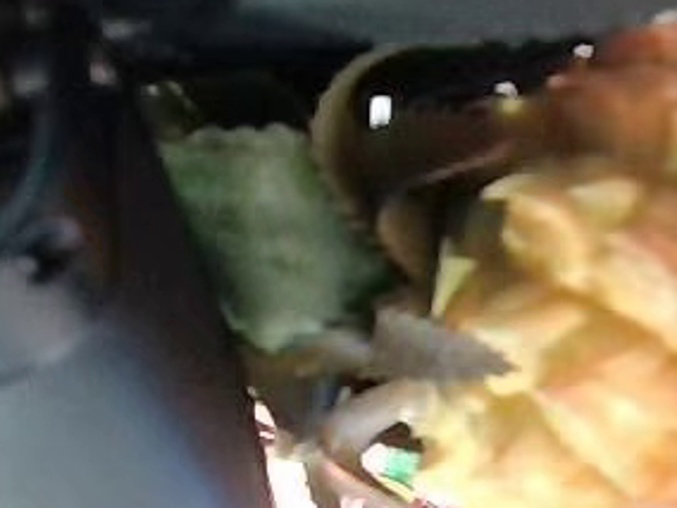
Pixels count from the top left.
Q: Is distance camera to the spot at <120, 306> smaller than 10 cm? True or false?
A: True
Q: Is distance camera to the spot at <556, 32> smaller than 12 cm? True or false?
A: True
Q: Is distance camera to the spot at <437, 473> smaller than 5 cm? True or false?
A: False
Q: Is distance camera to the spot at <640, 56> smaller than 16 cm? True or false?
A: True
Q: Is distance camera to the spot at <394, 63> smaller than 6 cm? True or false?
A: False
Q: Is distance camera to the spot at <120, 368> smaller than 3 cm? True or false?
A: False
